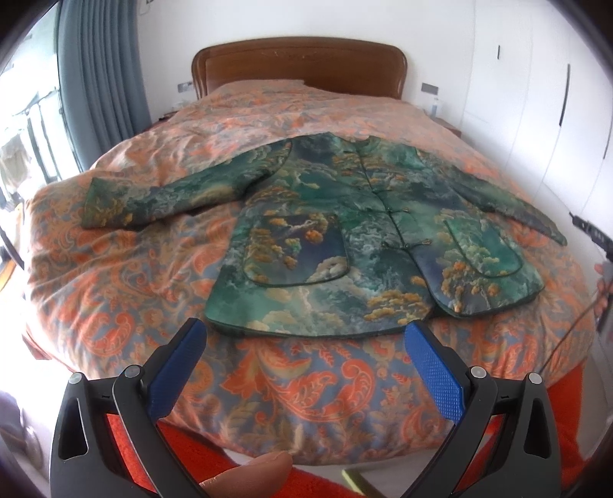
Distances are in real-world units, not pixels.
The spot at pixel [195, 412] and the spot at pixel [215, 213] sit about 320 mm from each other.
From the look of it, the spot at pixel [239, 69] is 1382 mm from the camera.
The camera sees the spot at pixel [102, 199] at a depth of 315 mm.
